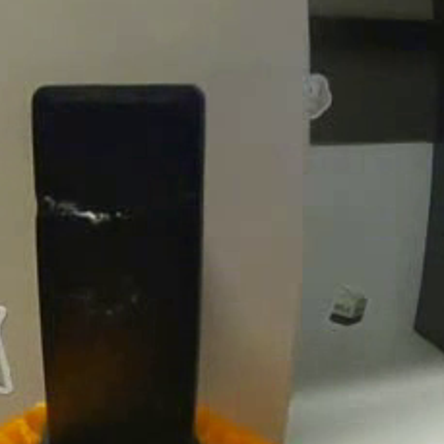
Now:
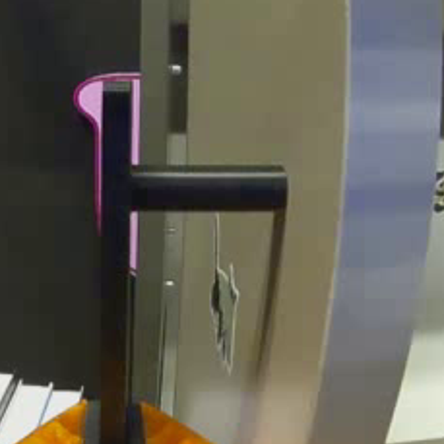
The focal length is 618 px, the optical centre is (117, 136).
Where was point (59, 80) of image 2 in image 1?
out of view
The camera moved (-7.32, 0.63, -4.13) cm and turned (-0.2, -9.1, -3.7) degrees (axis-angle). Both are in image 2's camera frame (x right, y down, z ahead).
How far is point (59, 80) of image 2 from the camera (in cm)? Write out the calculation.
In image 1: out of view, so can't triangulate
Depth: about 30.8 cm
